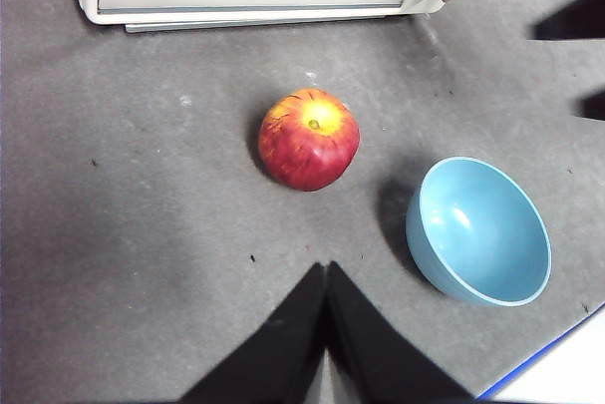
The arm brings its fingertips to the blue strip seen at x=523, y=367 by translating the gripper 16.0 centimeters to the right, 21.4 centimeters down and 18.5 centimeters forward.
The lateral offset of the apple seen at x=310, y=140 from the gripper fingertips is 1.2 centimeters to the left.
Distance from the claw tips to the bowl seen at x=478, y=229 is estimated at 31.3 centimeters.
